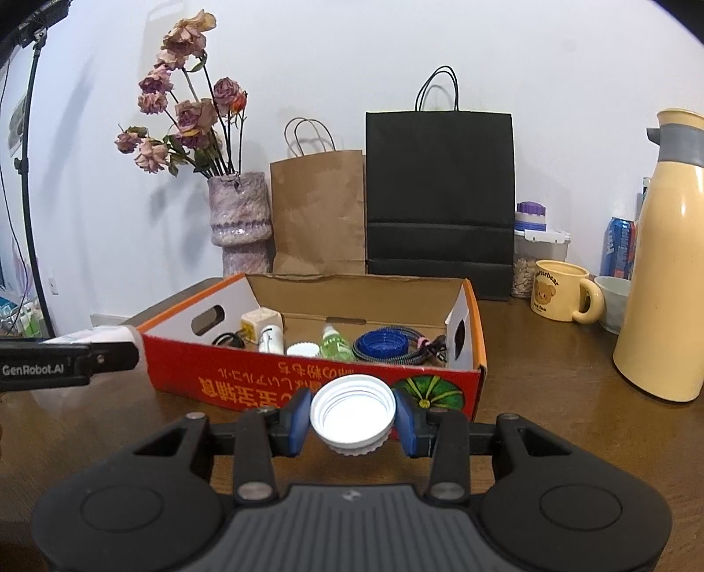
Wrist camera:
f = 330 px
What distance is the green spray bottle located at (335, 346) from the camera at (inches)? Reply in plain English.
It's roughly 12.9 inches from the lens.
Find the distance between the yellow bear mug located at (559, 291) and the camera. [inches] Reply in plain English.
Somewhere near 16.7 inches.
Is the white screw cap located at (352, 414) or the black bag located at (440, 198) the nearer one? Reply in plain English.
It's the white screw cap.
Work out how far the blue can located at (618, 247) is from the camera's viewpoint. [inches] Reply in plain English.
The blue can located at (618, 247) sits about 19.1 inches away.
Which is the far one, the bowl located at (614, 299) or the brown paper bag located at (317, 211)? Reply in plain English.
The more distant is the brown paper bag.
